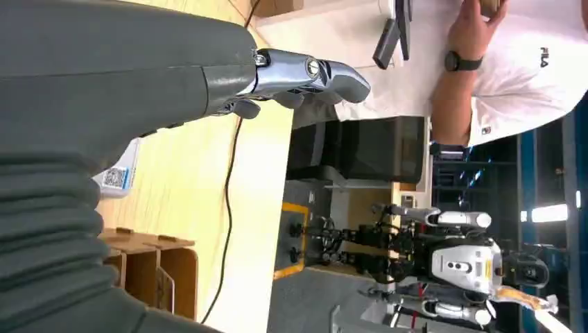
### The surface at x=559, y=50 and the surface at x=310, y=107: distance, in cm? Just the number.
61.2

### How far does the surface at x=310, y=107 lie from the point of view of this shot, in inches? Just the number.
35.4

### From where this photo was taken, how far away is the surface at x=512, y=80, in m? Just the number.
0.739

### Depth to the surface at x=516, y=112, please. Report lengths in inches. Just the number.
29.7

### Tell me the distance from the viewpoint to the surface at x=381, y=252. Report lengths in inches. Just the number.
90.5

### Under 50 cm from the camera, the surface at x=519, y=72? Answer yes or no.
no

